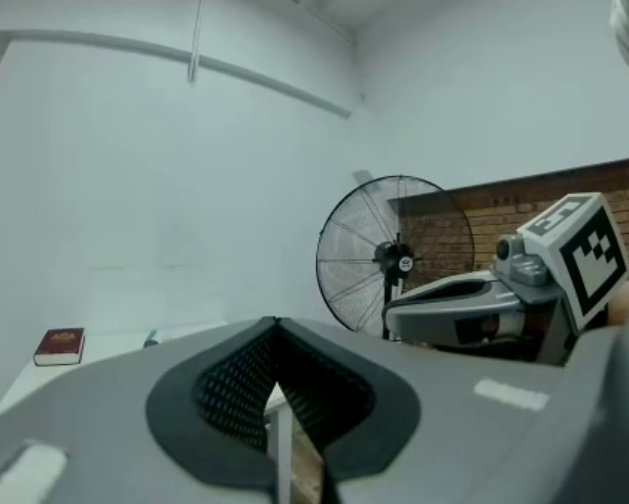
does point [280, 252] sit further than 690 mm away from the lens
yep

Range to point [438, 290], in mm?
Approximately 204 mm.

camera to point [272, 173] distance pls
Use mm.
Looks like 1181 mm.

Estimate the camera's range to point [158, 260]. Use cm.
It's 81.7 cm away.

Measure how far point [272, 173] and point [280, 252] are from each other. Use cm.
Somewhere around 44.8 cm.

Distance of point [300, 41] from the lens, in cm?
Close to 121.4 cm.

